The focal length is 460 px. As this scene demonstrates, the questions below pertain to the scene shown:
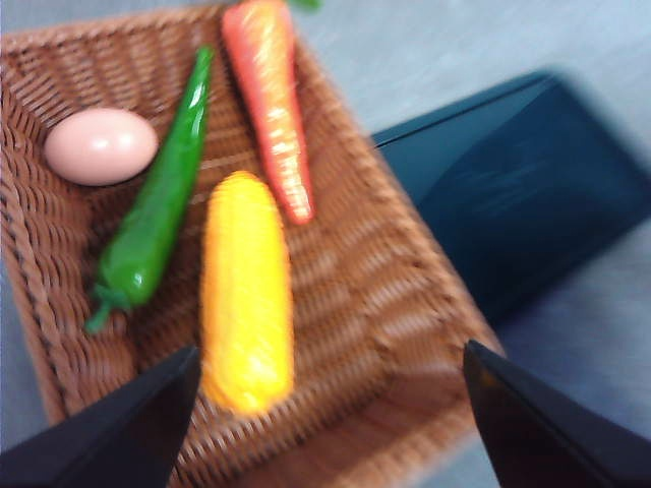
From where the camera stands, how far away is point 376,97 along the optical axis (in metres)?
0.38

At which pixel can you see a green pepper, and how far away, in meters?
(158, 220), 0.257 meters

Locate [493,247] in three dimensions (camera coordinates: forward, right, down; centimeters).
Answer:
(34.0, 11.8, 0.2)

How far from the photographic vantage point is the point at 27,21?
34.4 cm

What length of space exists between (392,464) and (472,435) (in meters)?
0.04

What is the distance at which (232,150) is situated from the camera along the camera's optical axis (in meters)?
0.32

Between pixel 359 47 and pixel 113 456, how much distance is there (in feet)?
1.28

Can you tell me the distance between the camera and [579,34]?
481 mm

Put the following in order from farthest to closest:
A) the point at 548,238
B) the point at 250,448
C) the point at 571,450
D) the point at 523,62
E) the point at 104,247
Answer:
the point at 523,62, the point at 548,238, the point at 104,247, the point at 250,448, the point at 571,450

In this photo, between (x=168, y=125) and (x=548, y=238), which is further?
(x=548, y=238)

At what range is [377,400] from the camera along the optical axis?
0.27 metres

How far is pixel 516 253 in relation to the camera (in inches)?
13.44

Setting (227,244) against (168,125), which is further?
(168,125)

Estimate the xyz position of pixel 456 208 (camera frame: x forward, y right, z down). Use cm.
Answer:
(34.9, 9.3, -2.7)

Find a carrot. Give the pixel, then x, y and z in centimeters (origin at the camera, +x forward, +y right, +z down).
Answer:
[270,102], at (28.9, -3.9, -8.9)

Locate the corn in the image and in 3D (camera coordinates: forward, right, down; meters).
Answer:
(244, 294), at (0.231, -0.044, 0.025)

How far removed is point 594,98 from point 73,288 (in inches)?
18.08

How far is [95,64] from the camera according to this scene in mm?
290

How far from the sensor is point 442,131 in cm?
37.9

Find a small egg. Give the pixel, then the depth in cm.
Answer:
(99, 144), 26.3 cm

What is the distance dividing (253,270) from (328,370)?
78mm
